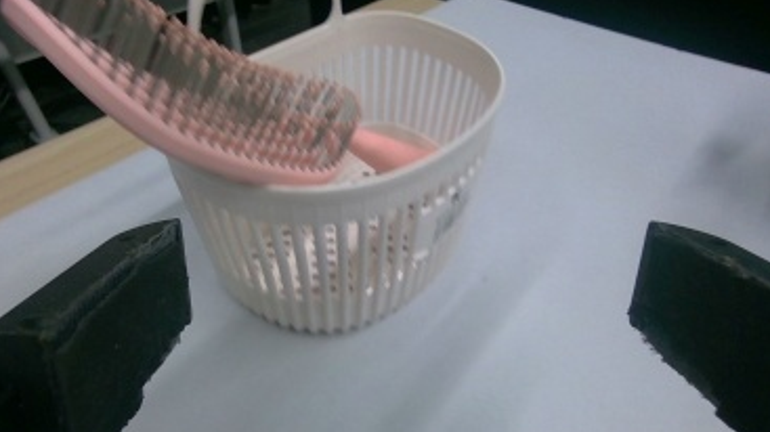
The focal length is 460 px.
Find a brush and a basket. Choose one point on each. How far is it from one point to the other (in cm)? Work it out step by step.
Brush: pixel (252, 120), depth: about 14.2 cm
Basket: pixel (328, 252), depth: about 18.8 cm
Gap across the image: about 5.0 cm
Depth gap = 18.8 - 14.2 = 4.6 cm
Total distance = sqrt(gap across the image^2 + depth gap^2) = sqrt(5.0^2 + 4.6^2) = 6.8 cm
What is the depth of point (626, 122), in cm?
36.9
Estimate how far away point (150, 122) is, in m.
0.11
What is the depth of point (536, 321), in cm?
23.4
